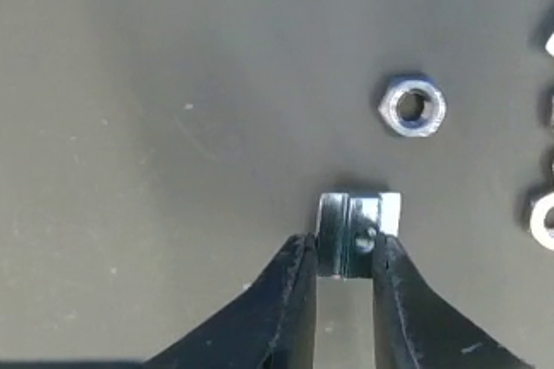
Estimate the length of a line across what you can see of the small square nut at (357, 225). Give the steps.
True size ≈ 1.9 cm
Edge pixels: (357, 195), (357, 277)
Size in pixels = 277 - 195 = 82 px
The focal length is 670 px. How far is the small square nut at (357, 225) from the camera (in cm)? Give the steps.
Distance from the camera = focal length · true size / size in pixels = 670 · 1.9 / 82 = 15.5 cm
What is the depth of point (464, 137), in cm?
15.3
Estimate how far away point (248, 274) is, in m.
0.16
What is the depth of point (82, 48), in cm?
14.5
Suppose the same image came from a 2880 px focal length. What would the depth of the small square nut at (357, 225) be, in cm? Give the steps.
Distance from the camera = focal length · true size / size in pixels = 2880 · 1.9 / 82 = 66.7 cm
